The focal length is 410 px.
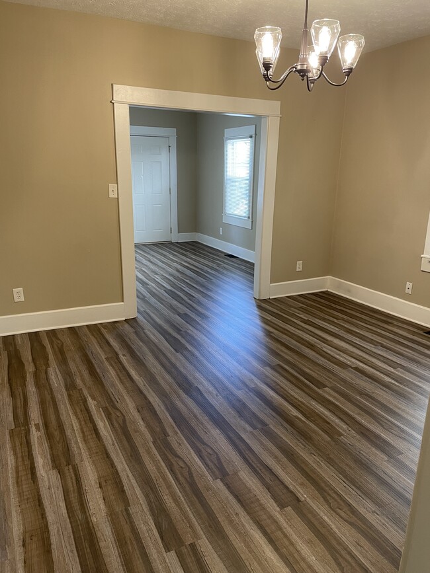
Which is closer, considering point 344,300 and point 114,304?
point 114,304

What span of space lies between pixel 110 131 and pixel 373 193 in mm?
2835

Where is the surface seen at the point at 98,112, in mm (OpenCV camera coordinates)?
(-1025, -1536, 3617)

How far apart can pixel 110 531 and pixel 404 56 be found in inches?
181

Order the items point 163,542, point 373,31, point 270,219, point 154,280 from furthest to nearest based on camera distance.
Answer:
1. point 154,280
2. point 270,219
3. point 373,31
4. point 163,542

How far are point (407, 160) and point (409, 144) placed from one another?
157 millimetres

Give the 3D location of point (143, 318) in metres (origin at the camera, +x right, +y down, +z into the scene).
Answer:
(-0.73, 0.33, 4.20)

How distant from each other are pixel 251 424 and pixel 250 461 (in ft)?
1.09

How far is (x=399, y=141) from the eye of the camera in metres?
4.16

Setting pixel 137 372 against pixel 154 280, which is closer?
pixel 137 372

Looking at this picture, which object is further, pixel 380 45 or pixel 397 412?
pixel 380 45

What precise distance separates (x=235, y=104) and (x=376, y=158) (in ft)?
5.38

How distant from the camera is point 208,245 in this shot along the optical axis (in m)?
8.16

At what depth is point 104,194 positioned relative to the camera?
382 centimetres

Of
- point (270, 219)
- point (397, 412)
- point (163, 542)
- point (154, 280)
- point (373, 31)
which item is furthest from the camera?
point (154, 280)

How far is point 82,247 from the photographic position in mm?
3852

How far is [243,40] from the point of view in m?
4.02

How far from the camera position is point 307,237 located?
4.96 meters

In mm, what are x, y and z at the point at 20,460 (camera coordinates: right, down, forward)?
(-1020, 911, 2145)

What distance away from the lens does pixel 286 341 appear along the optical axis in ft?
12.1

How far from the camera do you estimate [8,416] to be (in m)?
2.52

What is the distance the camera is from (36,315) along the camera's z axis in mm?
3787

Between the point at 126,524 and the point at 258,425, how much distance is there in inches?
38.0
